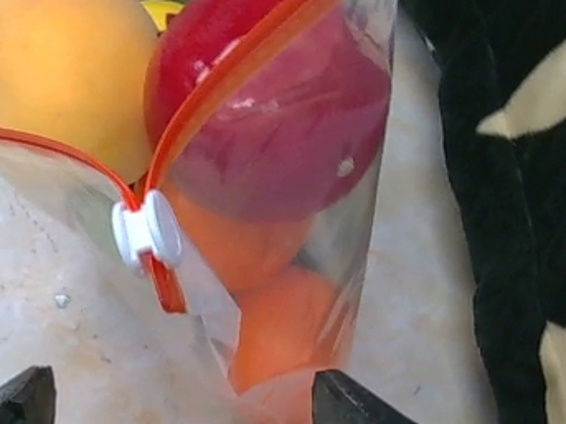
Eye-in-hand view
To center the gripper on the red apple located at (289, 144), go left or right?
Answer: Right for the red apple located at (289, 144).
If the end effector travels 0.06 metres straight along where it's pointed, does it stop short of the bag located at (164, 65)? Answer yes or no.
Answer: yes
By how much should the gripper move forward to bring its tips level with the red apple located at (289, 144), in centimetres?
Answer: The red apple located at (289, 144) is 5.7 centimetres ahead.
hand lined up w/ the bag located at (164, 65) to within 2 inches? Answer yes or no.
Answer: yes
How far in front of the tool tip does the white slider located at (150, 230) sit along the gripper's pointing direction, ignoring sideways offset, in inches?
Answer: Approx. 0.5 inches.
